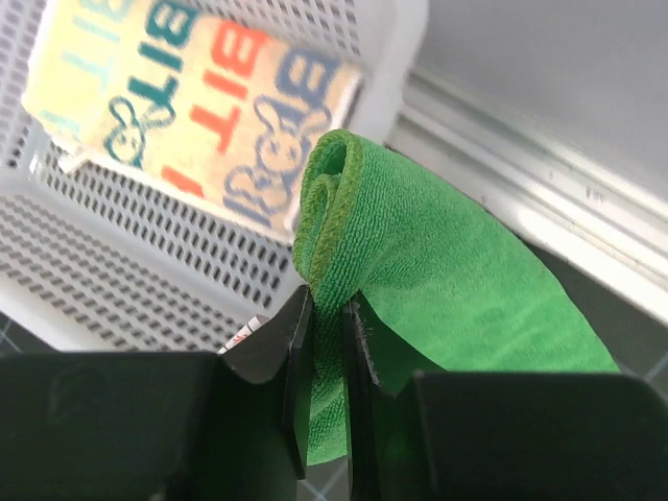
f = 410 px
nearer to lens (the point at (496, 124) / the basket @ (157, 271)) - the point at (496, 124)
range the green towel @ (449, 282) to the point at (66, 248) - 28.5 cm
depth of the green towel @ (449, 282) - 15.6 cm
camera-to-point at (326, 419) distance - 12.9 cm
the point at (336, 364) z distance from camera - 12.7 cm
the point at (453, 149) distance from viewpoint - 27.8 cm
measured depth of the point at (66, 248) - 30.2 cm
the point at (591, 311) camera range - 25.7 cm
